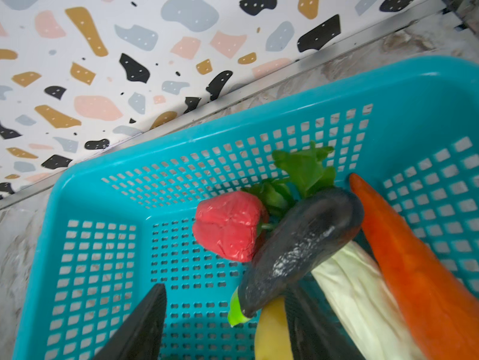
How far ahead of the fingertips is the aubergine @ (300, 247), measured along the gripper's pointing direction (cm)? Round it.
About 4 cm along the axis.
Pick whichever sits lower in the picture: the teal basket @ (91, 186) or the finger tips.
In the picture, the finger tips appear lower than the teal basket @ (91, 186).
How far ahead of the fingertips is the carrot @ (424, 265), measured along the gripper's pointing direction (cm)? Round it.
About 3 cm along the axis.
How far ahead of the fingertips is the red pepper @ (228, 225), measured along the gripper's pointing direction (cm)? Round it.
About 8 cm along the axis.
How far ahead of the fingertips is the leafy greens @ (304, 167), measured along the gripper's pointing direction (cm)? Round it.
About 9 cm along the axis.
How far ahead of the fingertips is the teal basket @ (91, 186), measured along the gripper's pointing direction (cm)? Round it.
About 13 cm along the axis.
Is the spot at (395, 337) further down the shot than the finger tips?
Yes.
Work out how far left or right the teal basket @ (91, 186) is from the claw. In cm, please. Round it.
It comes to 14 cm left.
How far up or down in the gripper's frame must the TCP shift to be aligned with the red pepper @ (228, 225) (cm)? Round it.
Move 3 cm down.
